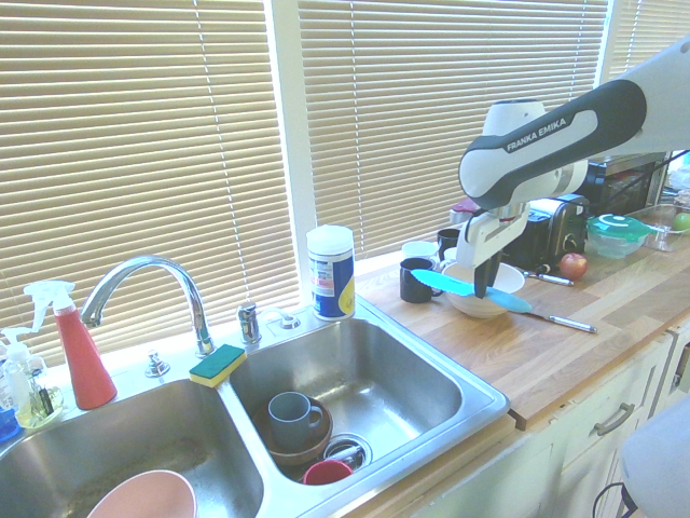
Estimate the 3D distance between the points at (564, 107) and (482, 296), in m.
0.41
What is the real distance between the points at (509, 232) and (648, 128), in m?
0.37
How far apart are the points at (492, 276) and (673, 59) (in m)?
0.46
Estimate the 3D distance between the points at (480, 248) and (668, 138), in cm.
32.8
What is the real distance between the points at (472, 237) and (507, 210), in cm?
7.5
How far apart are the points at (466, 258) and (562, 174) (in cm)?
18.8
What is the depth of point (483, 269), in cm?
75.8
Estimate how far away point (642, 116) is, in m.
0.39
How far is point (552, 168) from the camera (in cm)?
48.1
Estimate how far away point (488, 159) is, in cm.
54.1
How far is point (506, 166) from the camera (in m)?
0.52
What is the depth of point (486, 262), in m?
0.76
